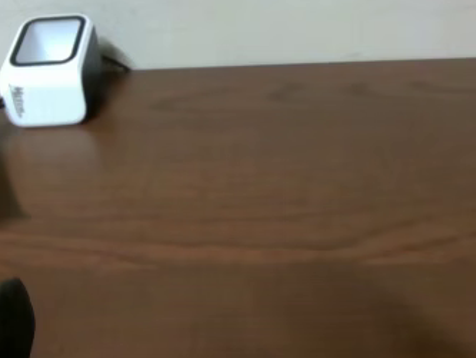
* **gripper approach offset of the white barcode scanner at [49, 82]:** 378 millimeters
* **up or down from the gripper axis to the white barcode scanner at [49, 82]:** down
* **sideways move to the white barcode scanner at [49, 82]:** left by 213 millimeters
